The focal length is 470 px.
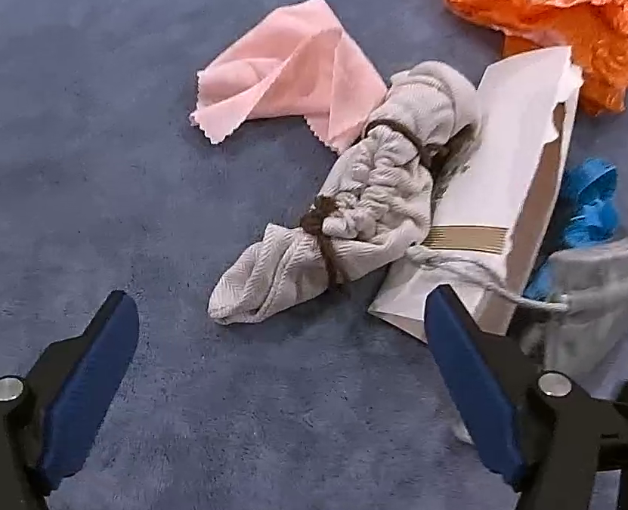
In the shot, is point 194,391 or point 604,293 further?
point 194,391

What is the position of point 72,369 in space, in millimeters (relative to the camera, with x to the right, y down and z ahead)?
(-47, 25, 82)

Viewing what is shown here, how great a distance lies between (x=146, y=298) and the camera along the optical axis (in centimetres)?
17.1

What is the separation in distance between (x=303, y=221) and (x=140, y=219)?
0.069 m

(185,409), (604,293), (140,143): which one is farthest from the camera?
(140,143)

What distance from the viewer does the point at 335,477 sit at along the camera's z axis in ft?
0.519

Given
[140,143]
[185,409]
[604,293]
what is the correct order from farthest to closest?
[140,143]
[185,409]
[604,293]

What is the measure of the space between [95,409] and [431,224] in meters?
0.134

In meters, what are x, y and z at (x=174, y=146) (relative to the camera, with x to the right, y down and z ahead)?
(-0.060, -0.046, 0.190)

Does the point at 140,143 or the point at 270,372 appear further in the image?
the point at 140,143

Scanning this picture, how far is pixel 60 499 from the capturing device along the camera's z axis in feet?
0.473

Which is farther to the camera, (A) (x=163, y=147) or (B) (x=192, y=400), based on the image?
(A) (x=163, y=147)

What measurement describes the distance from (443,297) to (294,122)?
0.117 m

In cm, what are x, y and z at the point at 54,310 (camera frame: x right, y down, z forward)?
(-10.2, 2.6, 16.5)

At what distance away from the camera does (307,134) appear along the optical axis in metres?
0.197

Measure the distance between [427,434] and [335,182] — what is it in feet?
0.335

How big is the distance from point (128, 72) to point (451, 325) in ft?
0.609

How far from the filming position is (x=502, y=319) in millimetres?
148

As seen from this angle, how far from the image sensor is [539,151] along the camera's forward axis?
0.518 ft

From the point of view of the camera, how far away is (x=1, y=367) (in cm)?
15.6

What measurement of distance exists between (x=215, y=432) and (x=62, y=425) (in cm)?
9.4

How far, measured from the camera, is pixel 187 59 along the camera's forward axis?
20.4cm

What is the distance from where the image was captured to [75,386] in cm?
7.9
